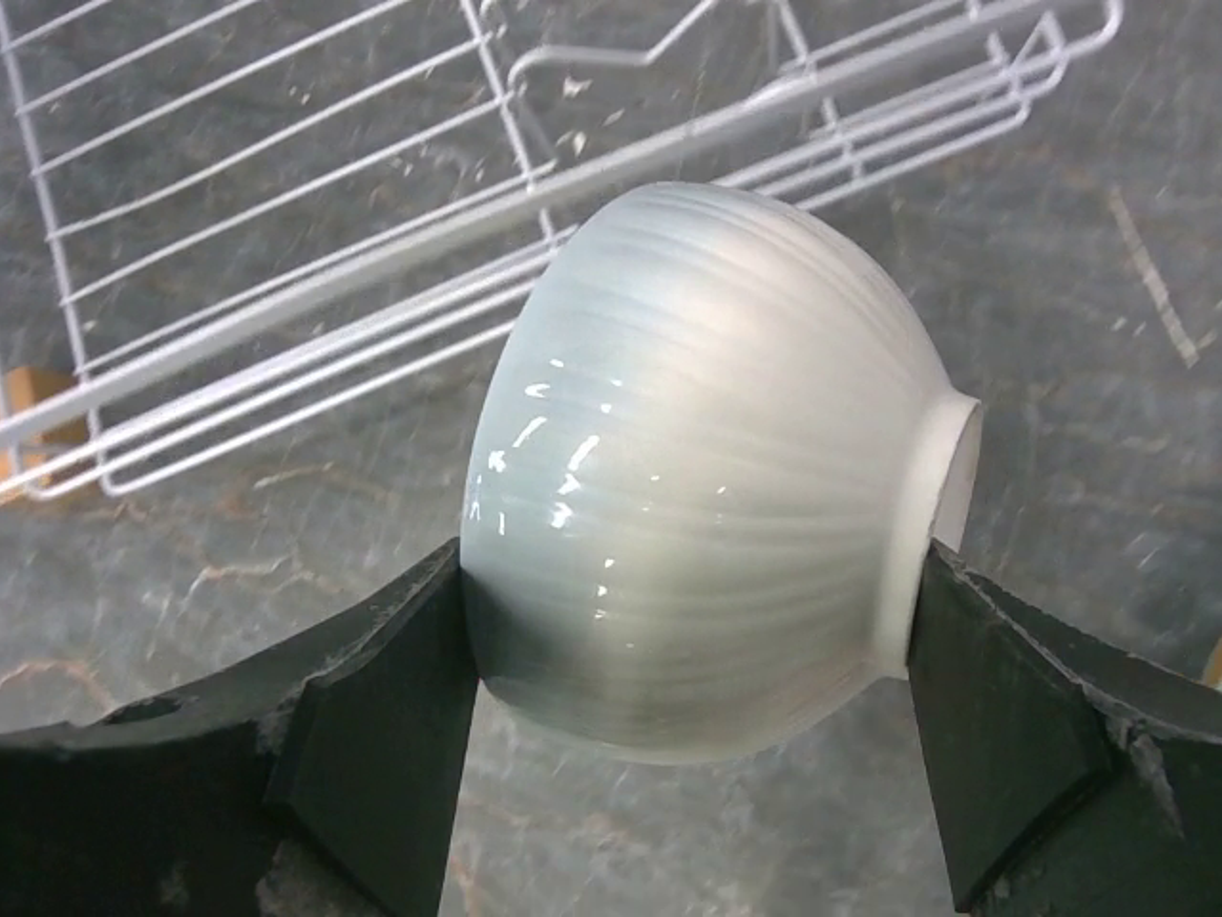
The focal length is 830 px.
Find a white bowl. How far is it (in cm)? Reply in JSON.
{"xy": [703, 497], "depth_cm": 11.7}
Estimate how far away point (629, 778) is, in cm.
28.7
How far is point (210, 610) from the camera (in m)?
0.32
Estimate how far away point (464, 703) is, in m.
0.13
